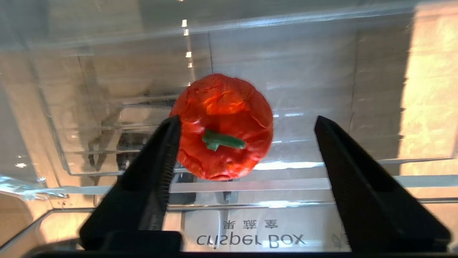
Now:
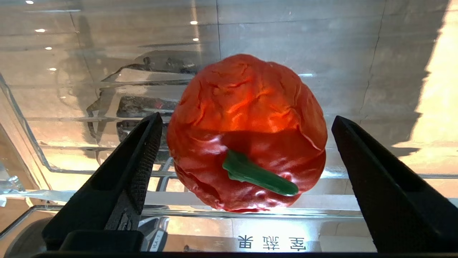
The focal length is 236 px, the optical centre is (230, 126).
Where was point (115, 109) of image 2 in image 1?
[115, 144]
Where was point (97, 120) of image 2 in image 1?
[98, 153]
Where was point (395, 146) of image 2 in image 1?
hidden
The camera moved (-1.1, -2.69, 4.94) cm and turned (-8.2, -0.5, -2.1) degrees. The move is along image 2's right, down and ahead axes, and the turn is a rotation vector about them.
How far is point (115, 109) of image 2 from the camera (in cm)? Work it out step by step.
Match in image 1: (115, 144)
Lens distortion: small
Without the rotation = (115, 144) rotated by (8.2, 0.5, 2.1) degrees = (118, 106)
Disparity in x = 118 - 115 = 3 px, too small to triangulate
Depth ~ 109.3 cm
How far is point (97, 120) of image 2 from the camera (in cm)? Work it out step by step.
Match in image 1: (98, 153)
Lens distortion: small
Without the rotation = (98, 153) rotated by (8.2, 0.5, 2.1) degrees = (101, 114)
Disparity in y = 114 - 120 = -6 px, too small to triangulate
Depth ~ 112.7 cm
